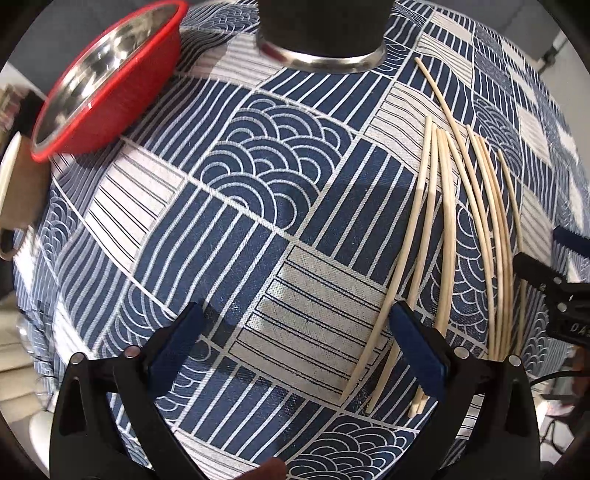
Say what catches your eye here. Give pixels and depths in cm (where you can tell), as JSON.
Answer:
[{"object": "tan mug", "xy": [14, 184]}, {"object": "blue patterned tablecloth", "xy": [257, 229], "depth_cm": 10.2}]

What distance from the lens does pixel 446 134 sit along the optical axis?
0.351 ft

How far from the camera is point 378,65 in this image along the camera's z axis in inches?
4.57

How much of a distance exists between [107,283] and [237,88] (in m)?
0.143

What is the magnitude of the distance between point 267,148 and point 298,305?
7.7 centimetres

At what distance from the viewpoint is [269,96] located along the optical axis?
0.112 meters

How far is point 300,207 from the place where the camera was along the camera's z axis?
0.103m

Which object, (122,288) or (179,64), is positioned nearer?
(122,288)

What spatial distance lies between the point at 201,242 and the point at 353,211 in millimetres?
73

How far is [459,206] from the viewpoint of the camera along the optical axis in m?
0.101

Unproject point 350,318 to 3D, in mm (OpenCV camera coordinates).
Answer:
(26, 35, 96)

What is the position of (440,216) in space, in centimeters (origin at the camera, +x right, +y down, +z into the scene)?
(7.7, -1.3, 10.1)

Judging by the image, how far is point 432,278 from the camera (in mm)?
96

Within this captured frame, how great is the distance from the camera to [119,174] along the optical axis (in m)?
0.110

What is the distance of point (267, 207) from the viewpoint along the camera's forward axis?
10.3 cm

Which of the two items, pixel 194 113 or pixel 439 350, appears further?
pixel 194 113

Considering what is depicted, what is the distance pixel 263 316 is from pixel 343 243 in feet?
0.159
